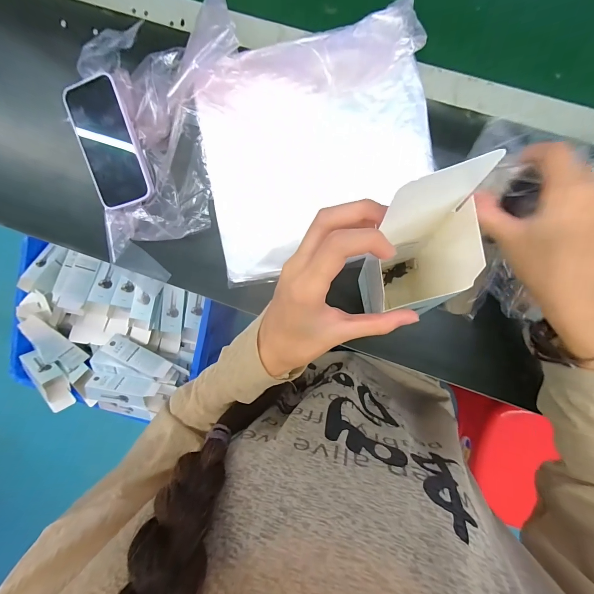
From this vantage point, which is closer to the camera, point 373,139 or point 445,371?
point 373,139

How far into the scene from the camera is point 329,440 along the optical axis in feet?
0.86

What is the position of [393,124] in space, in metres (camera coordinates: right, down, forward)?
(0.107, -0.190, 0.328)

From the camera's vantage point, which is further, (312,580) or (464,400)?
(464,400)

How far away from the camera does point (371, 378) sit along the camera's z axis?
0.44 metres

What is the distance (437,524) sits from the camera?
203 mm

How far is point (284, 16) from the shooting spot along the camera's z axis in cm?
33.6

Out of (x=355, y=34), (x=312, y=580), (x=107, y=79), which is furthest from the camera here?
(x=107, y=79)

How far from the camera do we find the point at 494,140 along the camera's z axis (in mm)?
274

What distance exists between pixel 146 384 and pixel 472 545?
837 millimetres

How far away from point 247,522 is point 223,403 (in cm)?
11.7

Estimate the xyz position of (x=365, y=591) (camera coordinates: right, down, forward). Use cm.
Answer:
(3.8, 16.4, 16.5)

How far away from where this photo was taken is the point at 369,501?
0.21m

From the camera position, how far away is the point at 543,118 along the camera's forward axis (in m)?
0.31

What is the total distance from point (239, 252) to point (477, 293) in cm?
29.1

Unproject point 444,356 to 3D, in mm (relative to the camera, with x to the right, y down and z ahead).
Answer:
(194, 78, 392)

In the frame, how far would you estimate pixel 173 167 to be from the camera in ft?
1.20

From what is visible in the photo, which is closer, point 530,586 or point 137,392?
point 530,586

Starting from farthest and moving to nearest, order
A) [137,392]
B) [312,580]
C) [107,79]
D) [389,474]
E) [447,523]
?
[137,392] > [107,79] > [389,474] > [447,523] > [312,580]

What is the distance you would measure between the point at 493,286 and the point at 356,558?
29.6cm

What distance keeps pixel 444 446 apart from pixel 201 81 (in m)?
0.46

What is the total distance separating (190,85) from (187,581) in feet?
1.35

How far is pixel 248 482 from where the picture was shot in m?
0.22
